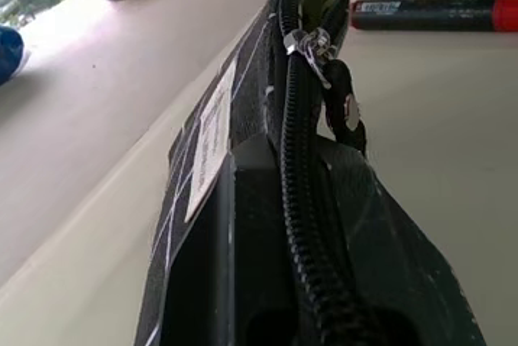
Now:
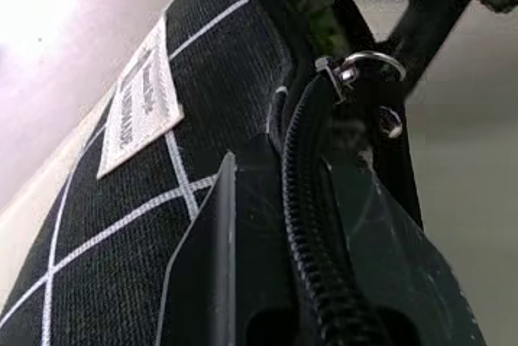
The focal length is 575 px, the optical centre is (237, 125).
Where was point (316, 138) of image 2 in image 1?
on the gripper
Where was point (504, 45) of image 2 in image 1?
out of view
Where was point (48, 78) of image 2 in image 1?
[101, 104]
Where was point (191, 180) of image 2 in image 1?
hidden
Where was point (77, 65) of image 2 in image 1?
[128, 93]
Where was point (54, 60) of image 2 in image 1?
[107, 86]
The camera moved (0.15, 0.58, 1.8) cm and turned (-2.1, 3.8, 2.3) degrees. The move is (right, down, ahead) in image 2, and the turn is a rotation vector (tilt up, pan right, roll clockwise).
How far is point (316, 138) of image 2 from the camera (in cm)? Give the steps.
Same point in image 1: it moves with the camera, so can't triangulate
Depth by eye ≈ 8.6 cm
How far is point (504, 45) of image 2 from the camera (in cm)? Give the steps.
Same point in image 1: out of view, so can't triangulate
Depth by eye ≈ 22.1 cm
